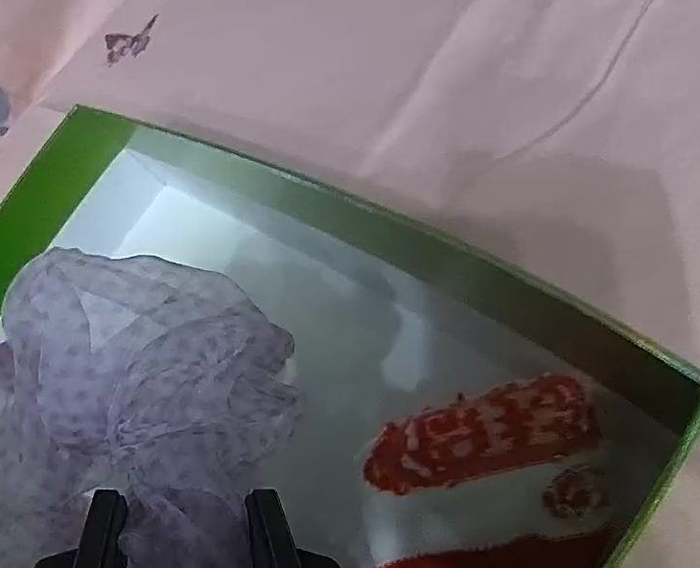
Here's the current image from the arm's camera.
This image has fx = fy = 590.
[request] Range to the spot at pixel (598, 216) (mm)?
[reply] 202 millimeters
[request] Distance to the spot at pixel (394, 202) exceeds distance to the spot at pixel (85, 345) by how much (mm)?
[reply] 133 millimeters
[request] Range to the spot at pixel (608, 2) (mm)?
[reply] 250 millimeters
